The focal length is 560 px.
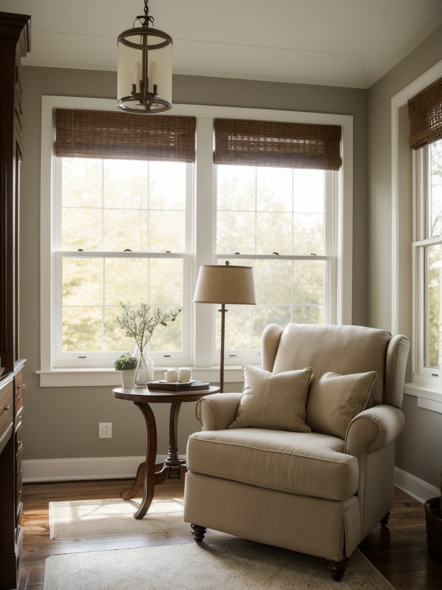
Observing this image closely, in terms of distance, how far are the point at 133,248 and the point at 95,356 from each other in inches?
31.2

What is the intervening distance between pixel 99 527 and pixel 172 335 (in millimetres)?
1435

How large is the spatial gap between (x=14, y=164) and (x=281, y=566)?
6.95 feet

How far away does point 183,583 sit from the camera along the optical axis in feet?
7.70

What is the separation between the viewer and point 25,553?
264cm

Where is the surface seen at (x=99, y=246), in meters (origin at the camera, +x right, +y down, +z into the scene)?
(-0.84, -0.34, 3.92)

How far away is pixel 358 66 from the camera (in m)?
3.85

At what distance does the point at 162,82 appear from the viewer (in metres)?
2.25

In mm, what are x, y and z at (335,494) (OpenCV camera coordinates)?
(472, 824, 2334)

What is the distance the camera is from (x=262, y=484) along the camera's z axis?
8.23 ft

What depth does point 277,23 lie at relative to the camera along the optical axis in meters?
3.29

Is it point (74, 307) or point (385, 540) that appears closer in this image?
point (385, 540)

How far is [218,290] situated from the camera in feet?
10.6

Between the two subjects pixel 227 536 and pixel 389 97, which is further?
pixel 389 97

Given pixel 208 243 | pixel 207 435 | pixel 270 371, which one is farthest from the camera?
pixel 208 243

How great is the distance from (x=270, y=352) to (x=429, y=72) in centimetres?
189

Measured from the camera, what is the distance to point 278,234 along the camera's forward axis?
163 inches

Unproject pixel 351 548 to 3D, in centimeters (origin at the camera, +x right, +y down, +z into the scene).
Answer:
(56, 108, 241)

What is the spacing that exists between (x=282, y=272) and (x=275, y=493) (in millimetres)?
1952

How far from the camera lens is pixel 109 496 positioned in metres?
3.45

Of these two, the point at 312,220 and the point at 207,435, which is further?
the point at 312,220

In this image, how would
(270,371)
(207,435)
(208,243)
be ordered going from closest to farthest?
(207,435) < (270,371) < (208,243)

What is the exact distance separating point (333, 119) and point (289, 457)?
2.66 metres
